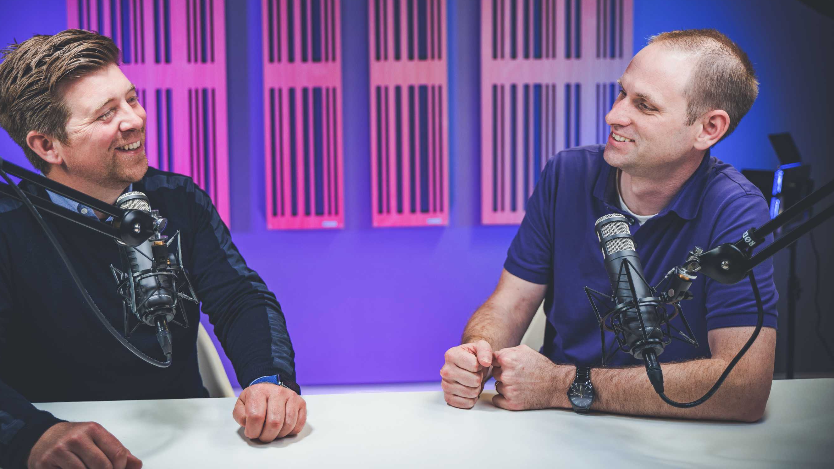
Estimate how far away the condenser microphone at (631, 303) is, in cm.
105.8
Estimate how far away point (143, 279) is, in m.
1.030
